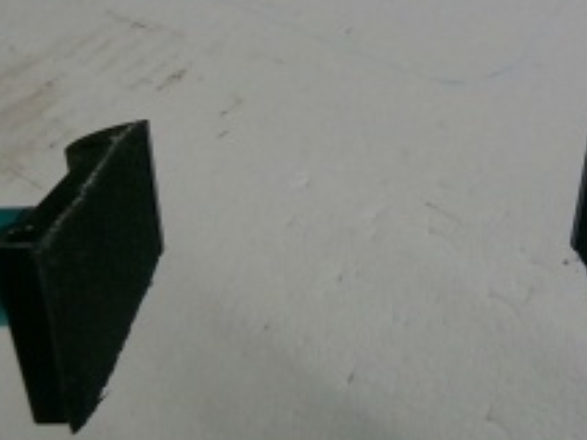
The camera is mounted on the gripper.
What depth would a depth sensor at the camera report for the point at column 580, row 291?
0.184 metres.
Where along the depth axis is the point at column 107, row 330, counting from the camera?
0.092 metres.
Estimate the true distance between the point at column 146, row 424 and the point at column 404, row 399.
0.070 metres.
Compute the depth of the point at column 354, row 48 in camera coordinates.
0.274 metres.
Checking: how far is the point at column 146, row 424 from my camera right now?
0.165 metres.
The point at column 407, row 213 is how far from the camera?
0.208 metres.
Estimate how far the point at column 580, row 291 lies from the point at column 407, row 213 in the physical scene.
0.060 metres.
